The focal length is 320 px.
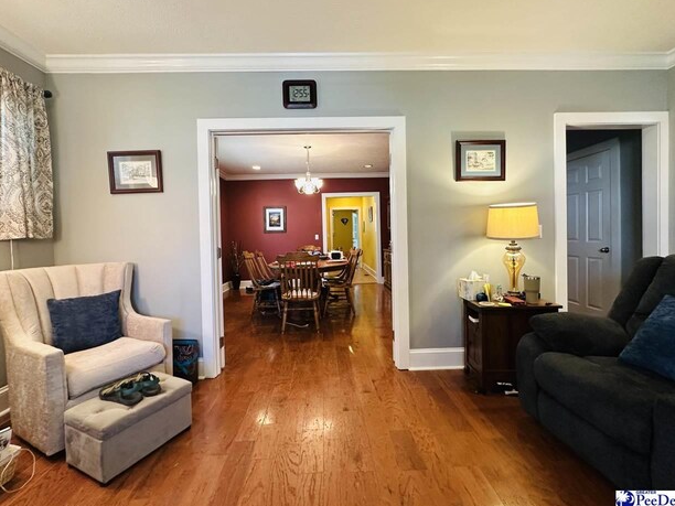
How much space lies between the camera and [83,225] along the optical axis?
8.42ft

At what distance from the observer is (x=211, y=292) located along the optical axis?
2.61 metres

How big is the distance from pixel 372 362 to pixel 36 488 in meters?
2.20

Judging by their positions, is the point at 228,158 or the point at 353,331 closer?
the point at 353,331

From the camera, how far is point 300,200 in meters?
7.06

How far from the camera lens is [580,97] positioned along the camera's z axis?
2673 mm

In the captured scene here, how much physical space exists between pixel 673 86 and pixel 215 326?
13.8ft

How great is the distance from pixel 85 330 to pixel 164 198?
1105 mm

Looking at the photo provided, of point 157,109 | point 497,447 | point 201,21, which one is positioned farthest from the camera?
point 157,109

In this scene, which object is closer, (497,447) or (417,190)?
(497,447)

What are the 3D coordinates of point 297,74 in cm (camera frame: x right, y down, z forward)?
(-33, -144, 258)

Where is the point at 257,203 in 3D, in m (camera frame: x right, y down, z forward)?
(-1.75, -1.09, 7.01)

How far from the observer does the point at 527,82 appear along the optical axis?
265 cm

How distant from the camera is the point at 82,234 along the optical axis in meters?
2.57

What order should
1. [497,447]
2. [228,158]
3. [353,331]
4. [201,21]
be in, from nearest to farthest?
[497,447], [201,21], [353,331], [228,158]

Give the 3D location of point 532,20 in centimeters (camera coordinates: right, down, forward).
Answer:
(131, -157, 218)

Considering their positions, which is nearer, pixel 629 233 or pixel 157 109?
pixel 157 109

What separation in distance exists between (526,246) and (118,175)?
3.39 m

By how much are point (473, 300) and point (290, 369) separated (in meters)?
1.59

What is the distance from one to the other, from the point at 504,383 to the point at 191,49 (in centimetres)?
335

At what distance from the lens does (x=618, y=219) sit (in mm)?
3339

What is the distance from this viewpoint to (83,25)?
6.88ft

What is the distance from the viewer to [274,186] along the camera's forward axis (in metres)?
7.01
